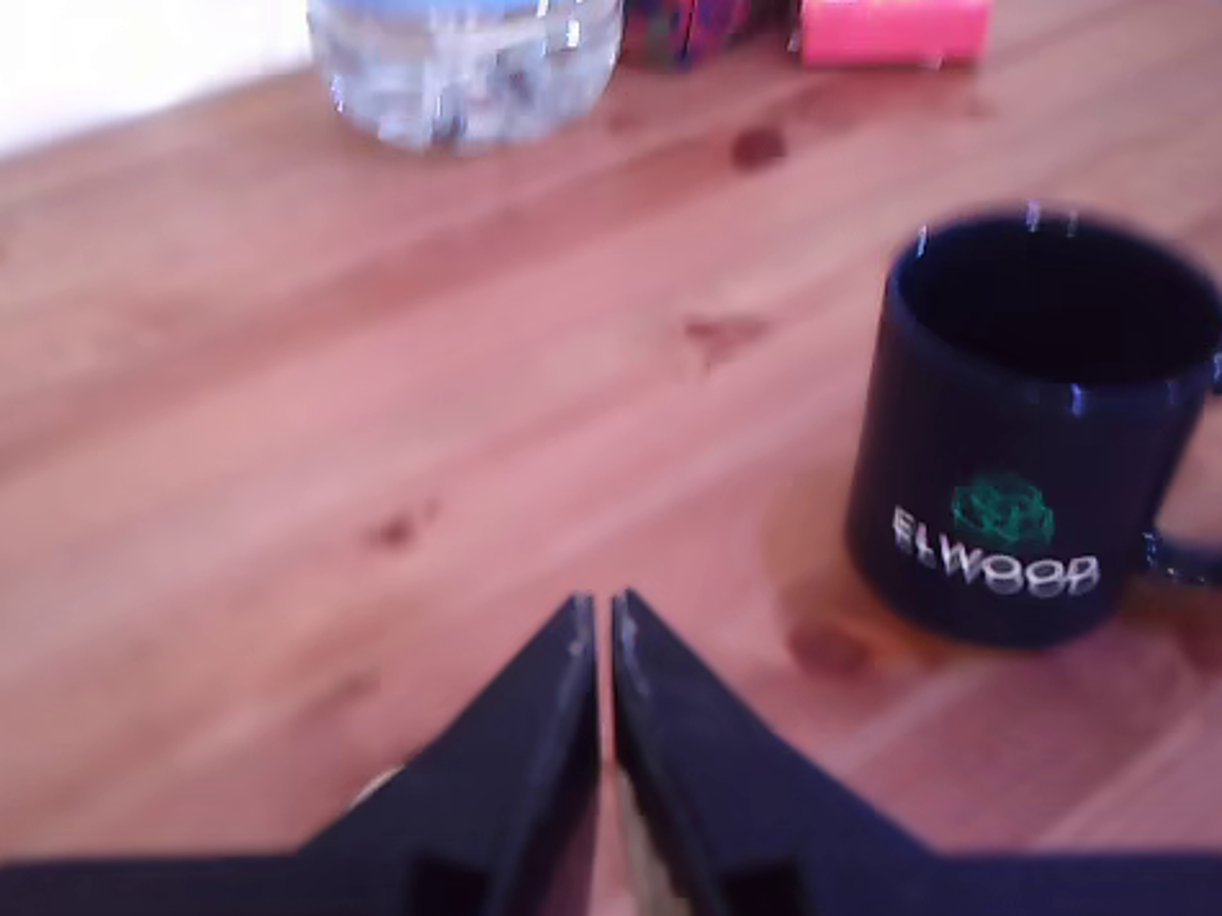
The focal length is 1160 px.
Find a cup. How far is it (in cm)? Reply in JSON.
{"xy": [1035, 425], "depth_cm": 27.2}
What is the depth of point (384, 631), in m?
0.34
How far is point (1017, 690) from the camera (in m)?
0.32
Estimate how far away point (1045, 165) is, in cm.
51.9
